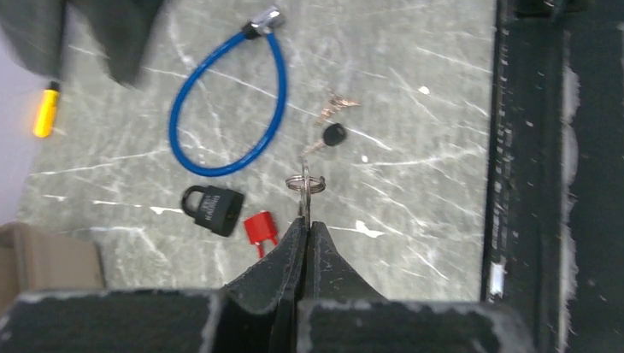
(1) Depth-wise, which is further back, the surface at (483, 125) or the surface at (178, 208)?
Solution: The surface at (178, 208)
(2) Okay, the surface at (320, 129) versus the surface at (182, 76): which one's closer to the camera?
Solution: The surface at (320, 129)
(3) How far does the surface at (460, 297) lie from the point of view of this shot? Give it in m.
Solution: 0.362m
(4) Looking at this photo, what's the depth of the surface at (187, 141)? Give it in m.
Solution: 0.534m
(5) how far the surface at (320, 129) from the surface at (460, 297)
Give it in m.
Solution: 0.250m
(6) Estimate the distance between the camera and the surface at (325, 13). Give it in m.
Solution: 0.510m
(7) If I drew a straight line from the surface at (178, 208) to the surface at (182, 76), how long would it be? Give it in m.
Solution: 0.205m
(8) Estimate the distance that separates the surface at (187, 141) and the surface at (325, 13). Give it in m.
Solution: 0.263m
